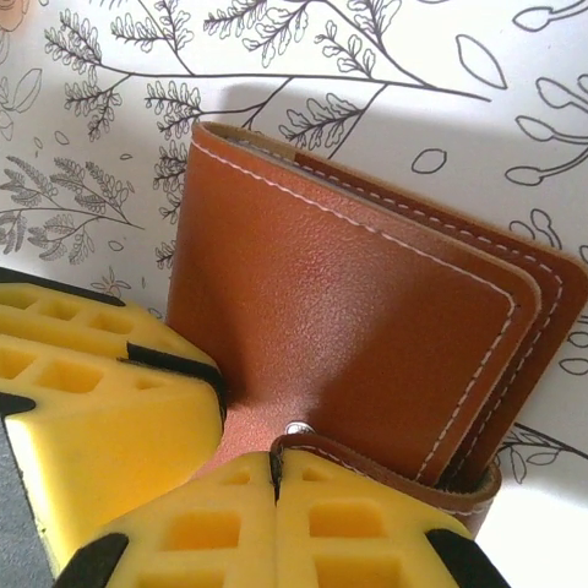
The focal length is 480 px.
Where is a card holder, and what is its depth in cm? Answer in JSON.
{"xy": [368, 315], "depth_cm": 8.1}
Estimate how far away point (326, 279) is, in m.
0.08
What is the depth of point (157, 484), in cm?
8.9
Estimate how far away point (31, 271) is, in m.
0.18
